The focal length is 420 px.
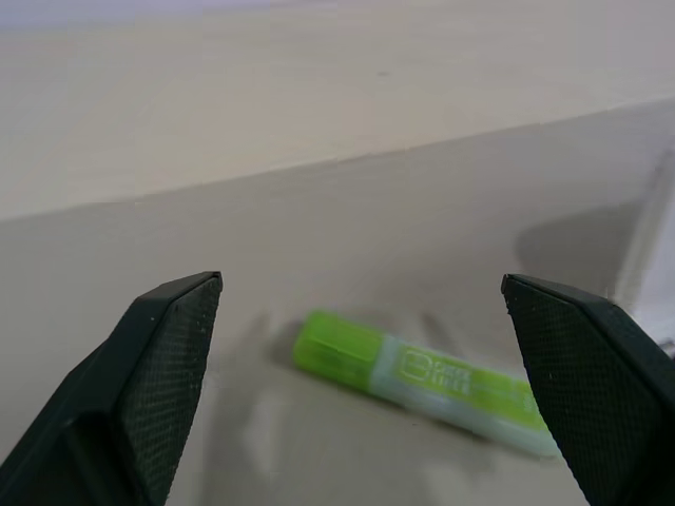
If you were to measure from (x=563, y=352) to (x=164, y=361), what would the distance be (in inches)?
2.82

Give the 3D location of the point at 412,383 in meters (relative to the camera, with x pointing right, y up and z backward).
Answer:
(0.025, -0.043, -0.139)

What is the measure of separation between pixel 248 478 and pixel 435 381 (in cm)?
6.6

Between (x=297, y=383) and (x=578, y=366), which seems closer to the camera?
(x=578, y=366)

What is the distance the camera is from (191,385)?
0.266 feet

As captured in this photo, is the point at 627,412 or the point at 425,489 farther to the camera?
the point at 425,489

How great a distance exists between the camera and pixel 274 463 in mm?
124

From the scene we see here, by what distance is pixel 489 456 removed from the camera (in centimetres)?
13.2

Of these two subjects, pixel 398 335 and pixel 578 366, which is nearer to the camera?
pixel 578 366

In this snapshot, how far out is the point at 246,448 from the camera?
0.414 feet

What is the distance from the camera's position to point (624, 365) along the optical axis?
0.208ft

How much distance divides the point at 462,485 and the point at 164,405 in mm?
99

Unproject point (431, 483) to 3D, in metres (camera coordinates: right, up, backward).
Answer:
(0.029, -0.070, -0.125)

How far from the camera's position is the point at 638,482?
6.1cm

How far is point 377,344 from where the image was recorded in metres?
0.146

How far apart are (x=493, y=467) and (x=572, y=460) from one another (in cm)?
6.4

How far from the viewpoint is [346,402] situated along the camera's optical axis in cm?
14.4

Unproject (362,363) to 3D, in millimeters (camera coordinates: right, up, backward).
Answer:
(8, -37, -142)

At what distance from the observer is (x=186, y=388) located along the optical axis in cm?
7.9
